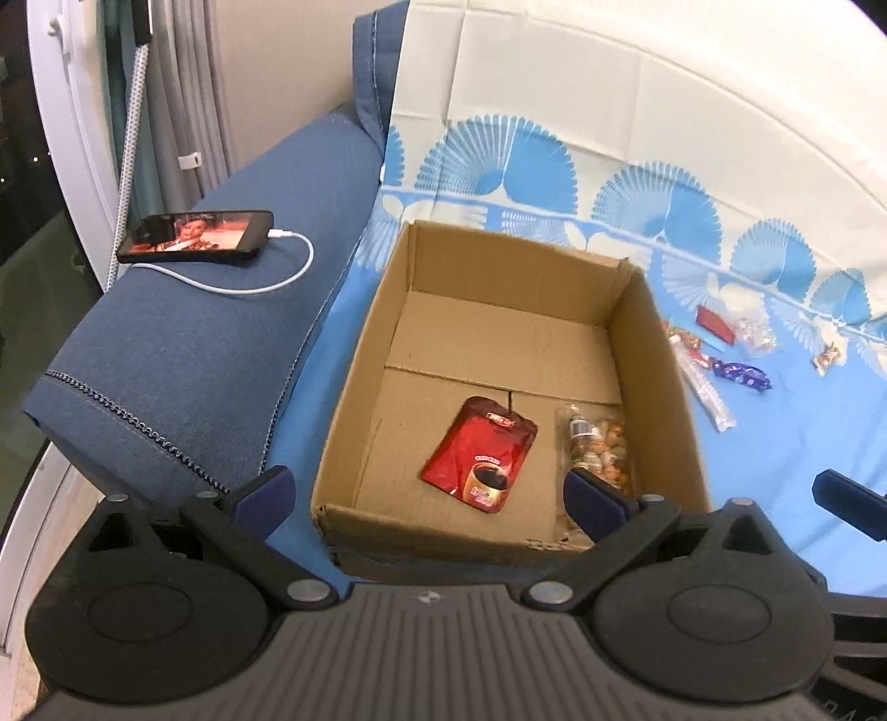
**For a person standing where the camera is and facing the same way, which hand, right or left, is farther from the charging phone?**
right

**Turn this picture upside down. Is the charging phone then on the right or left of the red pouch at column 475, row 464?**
right

